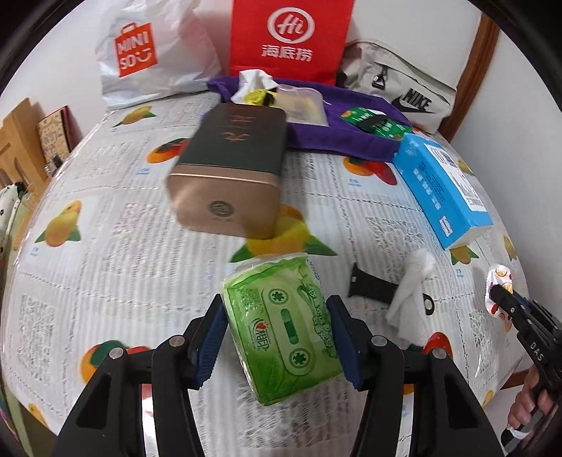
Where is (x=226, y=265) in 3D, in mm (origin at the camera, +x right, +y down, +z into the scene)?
(-39, 16, 162)

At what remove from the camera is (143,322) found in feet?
0.420

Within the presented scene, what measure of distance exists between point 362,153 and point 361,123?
0.056 metres

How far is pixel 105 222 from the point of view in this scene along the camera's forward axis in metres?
0.163

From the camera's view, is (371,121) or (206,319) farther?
(371,121)

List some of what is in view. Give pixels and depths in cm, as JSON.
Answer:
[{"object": "tin", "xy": [225, 172], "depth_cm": 12.8}, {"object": "green tissue pack", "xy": [285, 330], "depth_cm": 9.9}]

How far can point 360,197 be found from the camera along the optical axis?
0.740ft

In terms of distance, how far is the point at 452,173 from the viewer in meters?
0.199

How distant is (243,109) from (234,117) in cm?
2.1

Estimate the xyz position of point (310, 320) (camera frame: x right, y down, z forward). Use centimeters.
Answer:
(1.6, 3.8, 10.2)

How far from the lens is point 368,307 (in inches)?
6.28

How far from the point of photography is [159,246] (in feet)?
0.528

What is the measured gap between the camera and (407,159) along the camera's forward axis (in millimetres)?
242

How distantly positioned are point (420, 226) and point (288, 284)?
0.207 metres

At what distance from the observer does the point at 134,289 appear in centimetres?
13.9

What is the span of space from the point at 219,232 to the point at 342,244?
10.8 centimetres

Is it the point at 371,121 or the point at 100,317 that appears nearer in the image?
the point at 100,317

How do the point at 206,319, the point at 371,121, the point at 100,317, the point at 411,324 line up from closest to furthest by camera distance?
the point at 206,319, the point at 100,317, the point at 411,324, the point at 371,121
